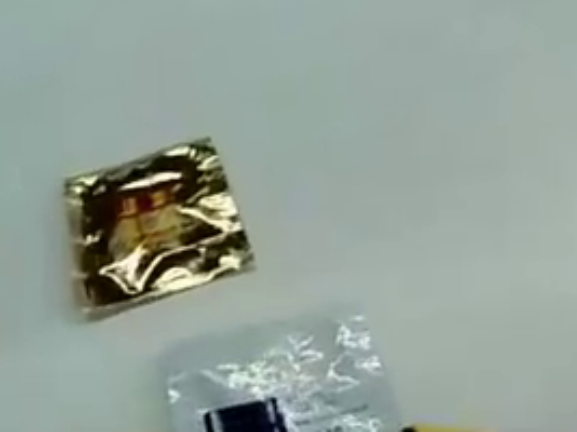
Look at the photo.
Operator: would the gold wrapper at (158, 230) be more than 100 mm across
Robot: no
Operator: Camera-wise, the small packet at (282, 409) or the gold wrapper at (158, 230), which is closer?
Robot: the small packet
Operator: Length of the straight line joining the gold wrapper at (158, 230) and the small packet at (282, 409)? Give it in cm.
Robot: 7.6 cm
